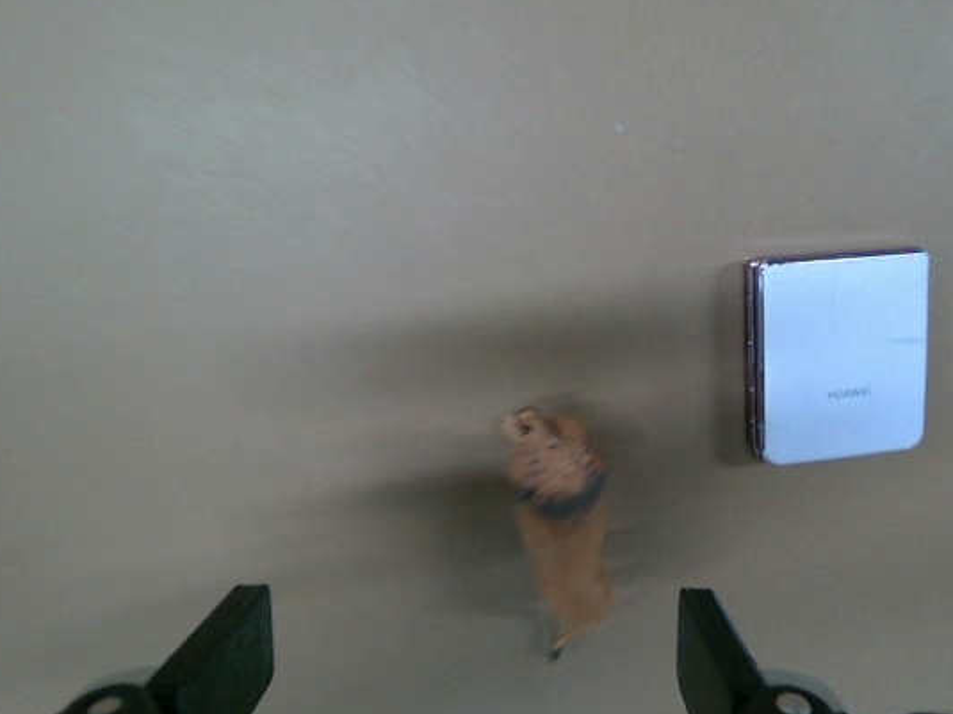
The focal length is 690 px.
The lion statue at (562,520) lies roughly 7.1 centimeters from the fingertips.
